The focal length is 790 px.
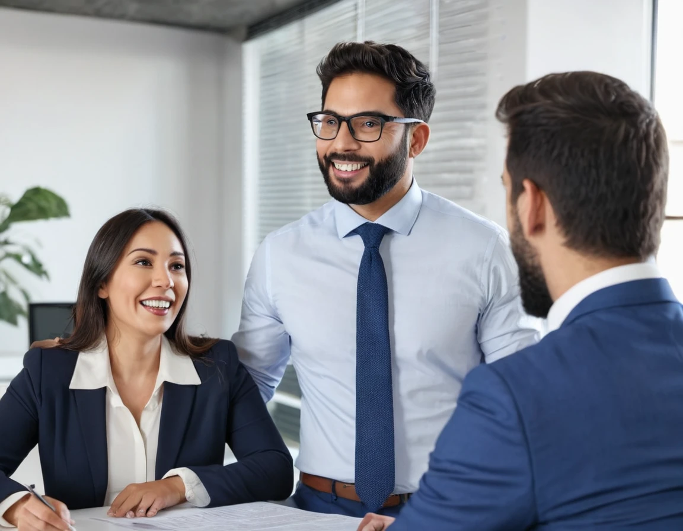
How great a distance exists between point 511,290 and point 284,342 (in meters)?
0.62

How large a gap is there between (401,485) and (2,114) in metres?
4.50

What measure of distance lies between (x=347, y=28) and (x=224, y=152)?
1.77 metres

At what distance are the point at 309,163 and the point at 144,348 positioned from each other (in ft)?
10.6

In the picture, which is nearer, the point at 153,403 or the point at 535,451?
the point at 535,451

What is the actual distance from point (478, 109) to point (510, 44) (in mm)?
346

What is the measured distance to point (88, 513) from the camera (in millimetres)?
1663

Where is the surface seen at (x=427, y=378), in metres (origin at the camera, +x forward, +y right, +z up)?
(1.92, 0.21, -0.27)

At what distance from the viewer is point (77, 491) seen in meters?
1.86

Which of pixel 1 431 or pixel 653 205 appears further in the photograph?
pixel 1 431

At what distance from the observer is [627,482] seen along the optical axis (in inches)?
37.7

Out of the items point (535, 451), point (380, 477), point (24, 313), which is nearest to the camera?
point (535, 451)

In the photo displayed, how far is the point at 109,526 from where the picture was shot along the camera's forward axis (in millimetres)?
1533

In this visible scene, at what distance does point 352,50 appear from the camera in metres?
1.97

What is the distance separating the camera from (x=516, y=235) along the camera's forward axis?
1.13 meters

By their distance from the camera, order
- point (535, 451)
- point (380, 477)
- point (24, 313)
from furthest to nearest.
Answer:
point (24, 313), point (380, 477), point (535, 451)

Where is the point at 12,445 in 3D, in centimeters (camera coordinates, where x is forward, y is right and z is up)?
(184, -76, -42)

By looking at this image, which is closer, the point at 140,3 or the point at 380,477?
the point at 380,477

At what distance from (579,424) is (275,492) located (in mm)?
1111

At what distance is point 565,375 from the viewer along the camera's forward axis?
98cm

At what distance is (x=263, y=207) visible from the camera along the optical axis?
18.9 ft

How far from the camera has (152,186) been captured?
5910 mm

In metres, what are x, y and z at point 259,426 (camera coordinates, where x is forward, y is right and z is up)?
(2.01, -0.21, -0.41)
